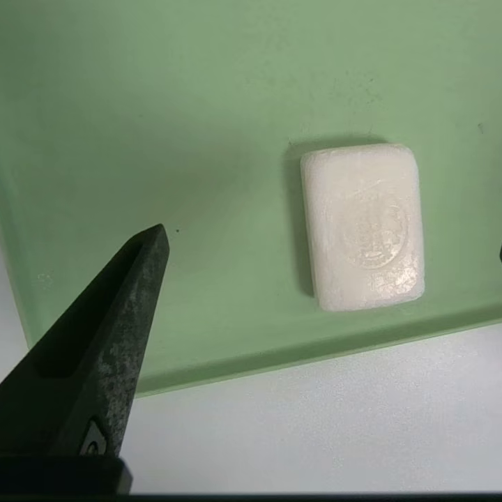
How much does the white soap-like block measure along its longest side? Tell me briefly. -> About 86 mm.
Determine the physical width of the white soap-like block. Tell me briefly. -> I'd estimate 61 mm.
